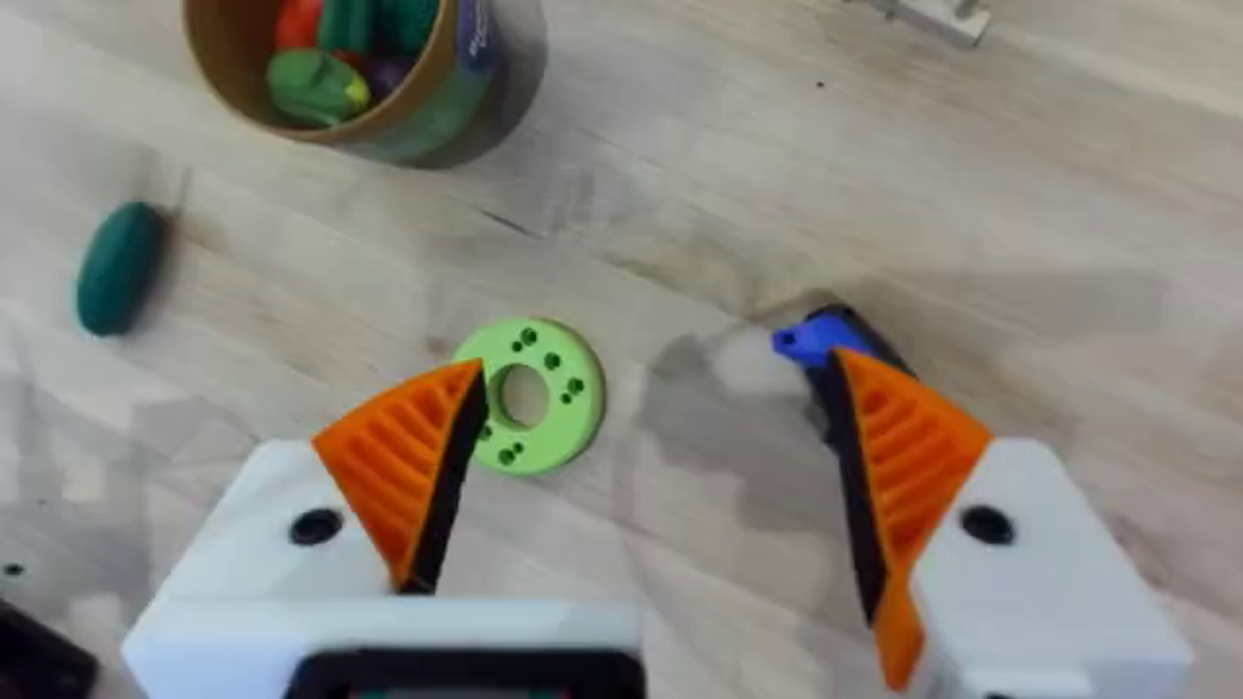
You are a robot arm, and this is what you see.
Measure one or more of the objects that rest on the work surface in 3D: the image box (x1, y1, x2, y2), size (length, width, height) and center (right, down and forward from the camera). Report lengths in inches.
green ring with holes: [454, 318, 606, 476], [3.3, 3.1, 0.8], [-1.8, 1.0, 15.9] in
dark green oval object: [78, 202, 165, 336], [3.4, 1.3, 1.2], [-12.3, -2.0, 17.9] in

